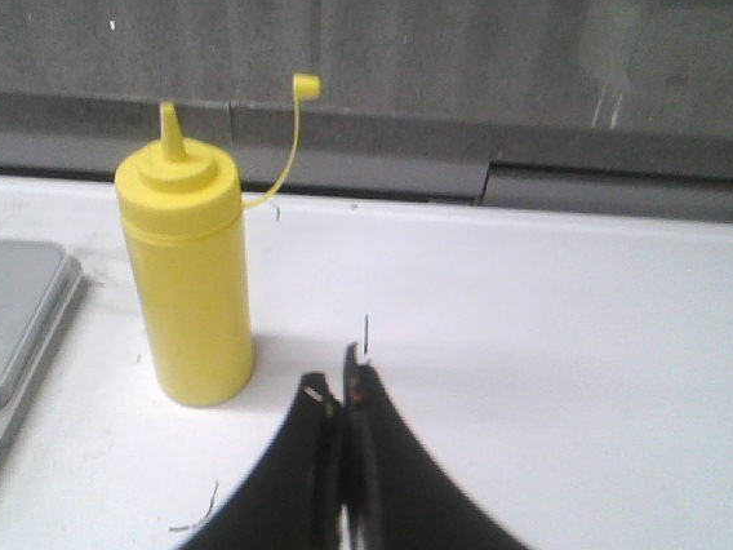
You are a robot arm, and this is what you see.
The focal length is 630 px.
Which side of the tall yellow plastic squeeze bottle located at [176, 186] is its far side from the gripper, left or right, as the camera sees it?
Left.
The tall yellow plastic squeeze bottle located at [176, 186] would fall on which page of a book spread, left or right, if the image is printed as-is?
Left.
